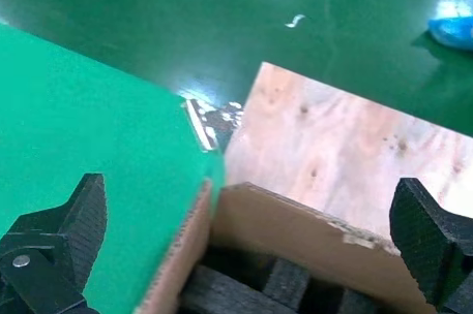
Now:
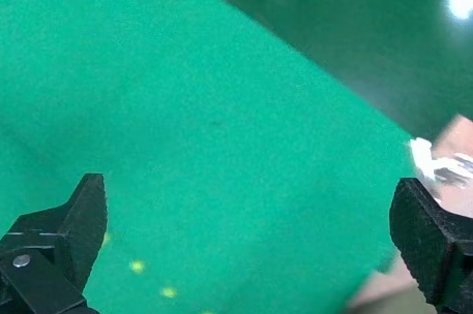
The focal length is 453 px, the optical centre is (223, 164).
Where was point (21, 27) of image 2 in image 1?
out of view
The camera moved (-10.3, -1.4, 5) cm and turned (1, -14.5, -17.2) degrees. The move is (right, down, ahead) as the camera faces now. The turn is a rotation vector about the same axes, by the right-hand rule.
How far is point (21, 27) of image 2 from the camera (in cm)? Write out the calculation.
Same point in image 1: out of view, so can't triangulate
Estimated depth ≈ 70.0 cm
